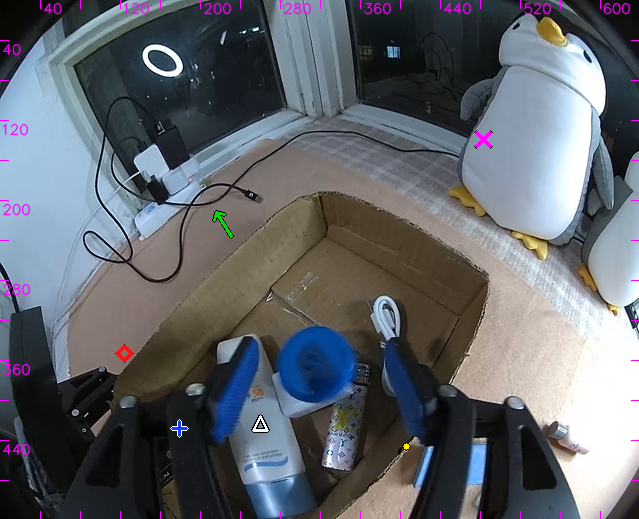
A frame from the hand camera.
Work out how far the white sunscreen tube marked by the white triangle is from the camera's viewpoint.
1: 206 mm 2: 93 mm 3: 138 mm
3
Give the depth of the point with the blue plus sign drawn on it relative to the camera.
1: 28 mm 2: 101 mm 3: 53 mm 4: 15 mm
3
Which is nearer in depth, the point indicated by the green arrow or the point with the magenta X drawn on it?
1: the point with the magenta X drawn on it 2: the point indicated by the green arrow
1
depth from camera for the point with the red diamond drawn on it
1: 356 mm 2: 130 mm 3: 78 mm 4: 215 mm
4
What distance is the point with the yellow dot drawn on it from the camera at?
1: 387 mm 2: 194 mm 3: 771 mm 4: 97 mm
4
